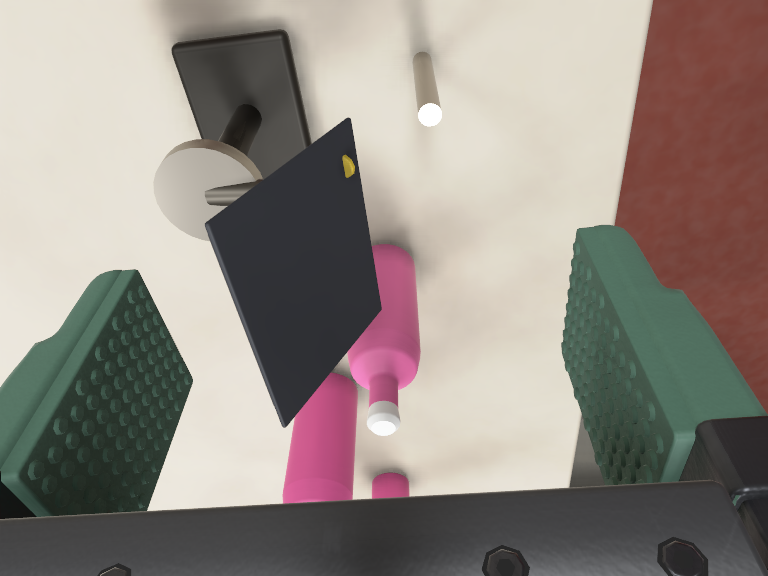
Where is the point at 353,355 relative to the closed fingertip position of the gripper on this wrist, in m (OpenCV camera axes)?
(-0.028, 0.066, 0.462)

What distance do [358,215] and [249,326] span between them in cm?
11.7

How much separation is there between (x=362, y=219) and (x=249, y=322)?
0.12 metres

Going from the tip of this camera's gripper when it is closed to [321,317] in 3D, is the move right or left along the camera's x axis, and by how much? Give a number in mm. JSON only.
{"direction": "left", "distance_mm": 37}

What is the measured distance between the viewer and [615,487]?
2.49 inches

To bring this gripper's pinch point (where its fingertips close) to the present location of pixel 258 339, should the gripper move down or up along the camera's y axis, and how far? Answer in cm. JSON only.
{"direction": "down", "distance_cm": 2.4}

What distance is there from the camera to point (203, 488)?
3.605 ft

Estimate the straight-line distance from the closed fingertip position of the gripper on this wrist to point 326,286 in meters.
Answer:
0.24

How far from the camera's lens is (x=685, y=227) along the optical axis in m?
1.63

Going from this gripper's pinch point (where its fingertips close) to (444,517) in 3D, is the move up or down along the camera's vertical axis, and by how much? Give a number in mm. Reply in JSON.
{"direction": "down", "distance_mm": 20}

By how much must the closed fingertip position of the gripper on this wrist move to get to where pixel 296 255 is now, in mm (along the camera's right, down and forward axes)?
(-48, -25, 204)

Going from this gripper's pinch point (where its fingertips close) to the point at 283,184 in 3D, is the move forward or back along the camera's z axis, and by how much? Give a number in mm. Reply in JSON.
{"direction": "forward", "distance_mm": 178}

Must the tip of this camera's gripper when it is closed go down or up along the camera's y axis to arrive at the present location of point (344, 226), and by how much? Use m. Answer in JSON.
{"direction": "up", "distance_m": 0.047}

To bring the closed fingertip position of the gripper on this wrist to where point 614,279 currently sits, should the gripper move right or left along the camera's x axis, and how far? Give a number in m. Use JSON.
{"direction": "right", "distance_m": 0.047}

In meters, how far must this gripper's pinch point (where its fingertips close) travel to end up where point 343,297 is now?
0.26

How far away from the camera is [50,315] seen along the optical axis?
0.80m

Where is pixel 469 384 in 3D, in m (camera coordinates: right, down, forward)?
(0.138, 0.156, 0.896)

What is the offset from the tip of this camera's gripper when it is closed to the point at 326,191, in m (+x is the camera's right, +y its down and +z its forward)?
(-0.031, -0.066, 0.214)

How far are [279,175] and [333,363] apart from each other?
0.511ft

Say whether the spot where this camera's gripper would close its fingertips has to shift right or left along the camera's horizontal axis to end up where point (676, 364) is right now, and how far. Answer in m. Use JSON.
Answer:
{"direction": "right", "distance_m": 0.049}
